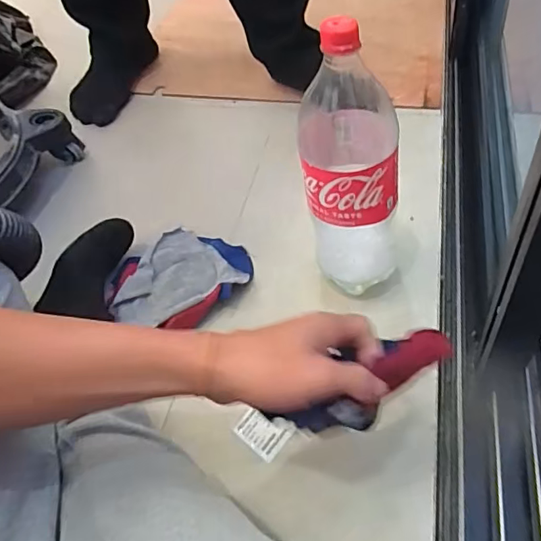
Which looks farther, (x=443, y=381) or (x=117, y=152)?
(x=117, y=152)

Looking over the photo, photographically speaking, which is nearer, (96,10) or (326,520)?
(326,520)

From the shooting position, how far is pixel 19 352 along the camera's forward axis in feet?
1.059

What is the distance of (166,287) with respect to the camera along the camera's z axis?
0.598 metres

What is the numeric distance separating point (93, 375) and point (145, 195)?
0.455 metres

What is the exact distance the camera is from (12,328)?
1.074ft

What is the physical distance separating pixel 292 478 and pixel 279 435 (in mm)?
39

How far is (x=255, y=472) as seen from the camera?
1.573 ft

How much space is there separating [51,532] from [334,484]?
0.219 m

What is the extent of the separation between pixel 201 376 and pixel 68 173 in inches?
22.05

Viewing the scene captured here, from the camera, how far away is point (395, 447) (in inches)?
18.43

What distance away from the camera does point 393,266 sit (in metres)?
0.563

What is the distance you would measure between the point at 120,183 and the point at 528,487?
0.644 metres

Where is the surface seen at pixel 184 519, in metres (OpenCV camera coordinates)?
(-0.052, 0.158, 0.354)

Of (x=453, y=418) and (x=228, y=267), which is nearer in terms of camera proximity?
(x=453, y=418)

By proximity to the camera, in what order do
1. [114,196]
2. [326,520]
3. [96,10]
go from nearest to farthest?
1. [326,520]
2. [114,196]
3. [96,10]

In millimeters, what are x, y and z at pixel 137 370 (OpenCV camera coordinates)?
(-80, 60, 332)

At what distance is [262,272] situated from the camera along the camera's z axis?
23.94 inches

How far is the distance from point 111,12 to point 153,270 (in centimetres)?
52.8

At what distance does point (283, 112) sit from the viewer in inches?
31.01

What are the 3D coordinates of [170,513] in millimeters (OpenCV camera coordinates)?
(-63, 156, 361)

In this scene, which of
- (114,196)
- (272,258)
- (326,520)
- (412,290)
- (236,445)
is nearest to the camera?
(326,520)
